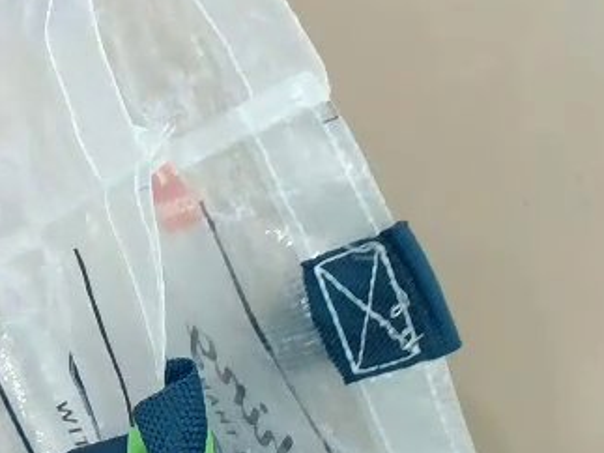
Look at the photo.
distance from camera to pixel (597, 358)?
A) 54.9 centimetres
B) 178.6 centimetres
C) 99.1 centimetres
A) 54.9 centimetres
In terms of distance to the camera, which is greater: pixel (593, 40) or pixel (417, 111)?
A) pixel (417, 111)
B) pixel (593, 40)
B) pixel (593, 40)
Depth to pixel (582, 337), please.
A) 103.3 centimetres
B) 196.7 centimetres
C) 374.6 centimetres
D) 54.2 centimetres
D) 54.2 centimetres
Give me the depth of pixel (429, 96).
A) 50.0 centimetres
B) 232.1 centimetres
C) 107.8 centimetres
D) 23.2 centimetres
A) 50.0 centimetres
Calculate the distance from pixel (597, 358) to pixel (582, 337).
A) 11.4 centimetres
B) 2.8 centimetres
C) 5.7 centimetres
B) 2.8 centimetres
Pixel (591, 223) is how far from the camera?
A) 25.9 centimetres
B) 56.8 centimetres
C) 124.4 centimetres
B) 56.8 centimetres
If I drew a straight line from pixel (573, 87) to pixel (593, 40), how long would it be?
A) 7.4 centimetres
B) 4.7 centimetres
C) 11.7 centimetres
A) 7.4 centimetres
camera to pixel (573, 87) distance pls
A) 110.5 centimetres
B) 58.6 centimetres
B) 58.6 centimetres
